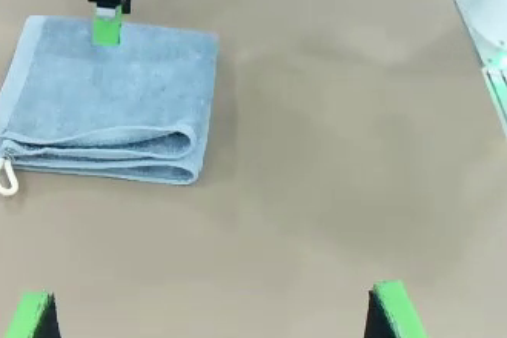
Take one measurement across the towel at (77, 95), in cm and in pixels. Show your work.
Actual size ~ 18.6 cm
Opposite edges: (1, 88), (209, 108)
Size in pixels = sqrt((209 - 1)**2 + (108 - 88)**2) = 209 px
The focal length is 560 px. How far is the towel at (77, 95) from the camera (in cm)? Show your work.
Distance = focal length * actual size / size in pixels = 560 * 18.6 / 209 = 49.8 cm
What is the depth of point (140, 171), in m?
0.44
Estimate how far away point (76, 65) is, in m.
0.50
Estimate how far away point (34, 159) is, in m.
0.43
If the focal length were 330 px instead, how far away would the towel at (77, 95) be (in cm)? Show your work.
Distance = focal length * actual size / size in pixels = 330 * 18.6 / 209 = 29.4 cm
